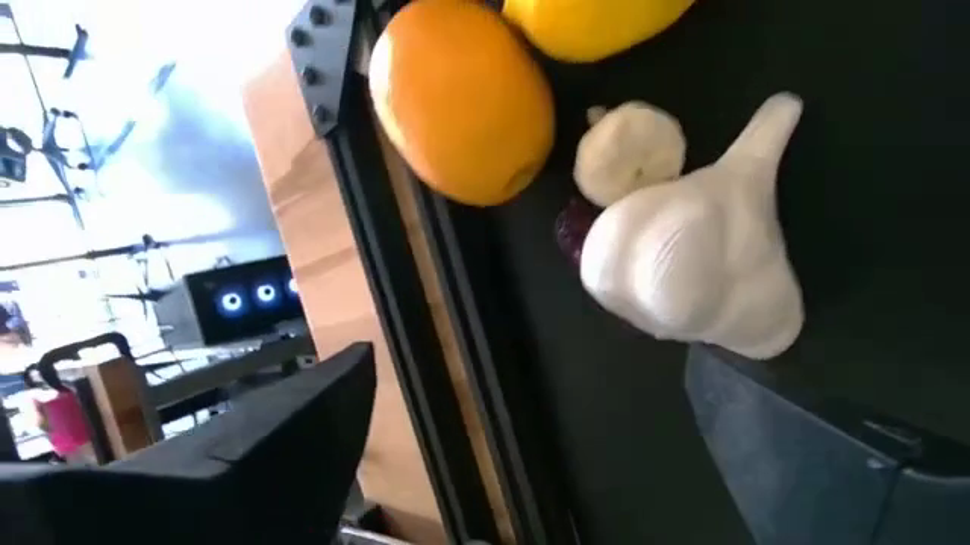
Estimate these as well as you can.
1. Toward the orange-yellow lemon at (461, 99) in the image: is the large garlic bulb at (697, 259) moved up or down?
up
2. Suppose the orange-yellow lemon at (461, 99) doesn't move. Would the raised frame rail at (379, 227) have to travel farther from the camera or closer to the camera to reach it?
closer
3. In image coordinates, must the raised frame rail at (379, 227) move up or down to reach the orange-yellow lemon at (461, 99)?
up
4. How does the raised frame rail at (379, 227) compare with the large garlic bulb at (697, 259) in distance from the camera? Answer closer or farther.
farther
